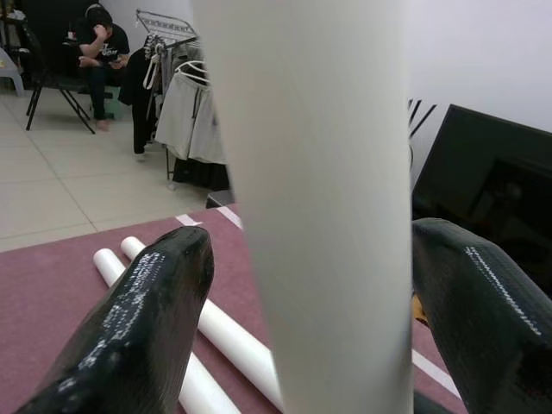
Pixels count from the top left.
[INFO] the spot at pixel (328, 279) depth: 7.1 cm
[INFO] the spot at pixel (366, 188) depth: 7.1 cm
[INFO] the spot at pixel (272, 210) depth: 7.4 cm
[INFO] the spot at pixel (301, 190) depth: 7.0 cm
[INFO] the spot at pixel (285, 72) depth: 6.3 cm
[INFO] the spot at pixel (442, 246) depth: 7.5 cm
